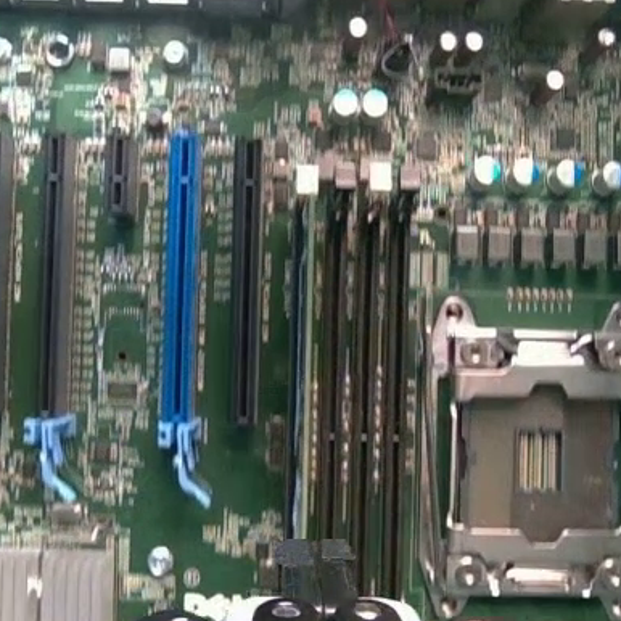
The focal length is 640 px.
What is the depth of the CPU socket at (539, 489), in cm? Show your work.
True size ≈ 8.5 cm
Opposite edges: (536, 596), (546, 330)
Size in pixels = √((546 − 536)² + (596 − 330)²) = 266 px
Depth = focal length × true size / size in pixels = 640 × 8.5 / 266 = 20.5 cm
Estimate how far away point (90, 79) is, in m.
0.209
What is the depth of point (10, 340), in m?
0.206
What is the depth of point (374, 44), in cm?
20.9
